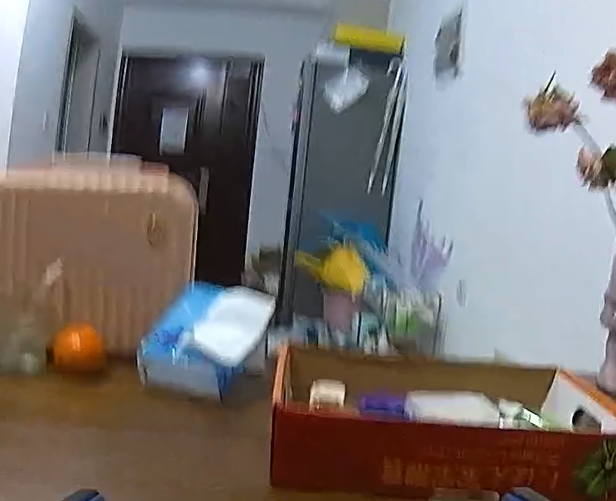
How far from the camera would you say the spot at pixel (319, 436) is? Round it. 0.5 m
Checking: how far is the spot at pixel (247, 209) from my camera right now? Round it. 5.1 m
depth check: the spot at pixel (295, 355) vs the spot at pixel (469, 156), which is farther the spot at pixel (469, 156)
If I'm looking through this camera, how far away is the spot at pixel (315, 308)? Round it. 3.4 m
